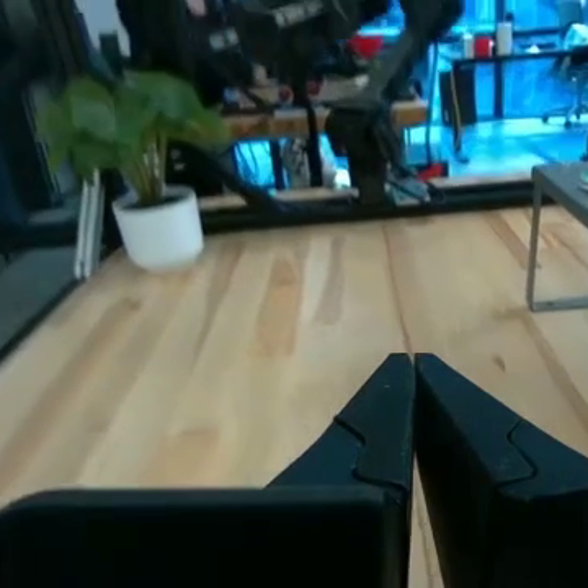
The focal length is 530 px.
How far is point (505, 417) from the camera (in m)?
0.076
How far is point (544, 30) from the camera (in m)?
4.134
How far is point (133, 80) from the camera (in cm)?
55.7
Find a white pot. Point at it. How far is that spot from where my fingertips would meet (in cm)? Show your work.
Where the fingertips would meet: pixel (422, 381), depth ≈ 10.9 cm
White pot: pixel (162, 231), depth ≈ 61.5 cm
Forward = object depth − fingertip depth = 61.5 − 10.9 = 50.6 cm
Right of the fingertips ≈ -25.2 cm
Down from the fingertips ≈ -8.8 cm
Total distance = √(forward² + right² + down²) = √(50.6² + (-25.2)² + (-8.8)²) = 57.2 cm
